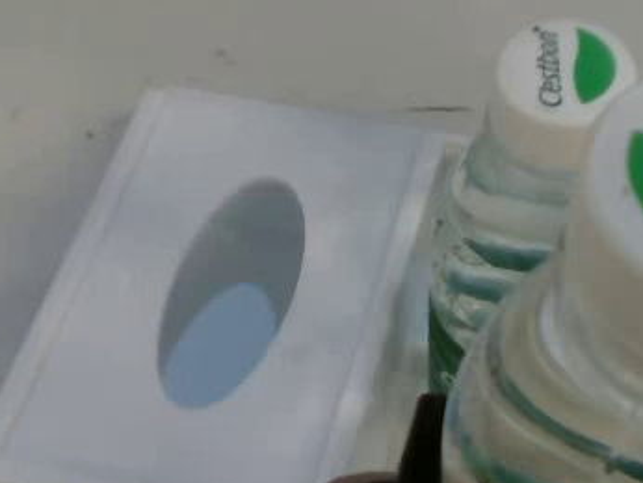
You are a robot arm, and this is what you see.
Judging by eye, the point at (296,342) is 34.1 cm from the camera.
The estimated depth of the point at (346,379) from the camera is 33.2 cm.
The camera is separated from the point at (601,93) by 24.0 cm.
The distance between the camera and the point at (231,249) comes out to 40.4 cm.
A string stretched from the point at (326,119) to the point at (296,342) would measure 8.8 cm.
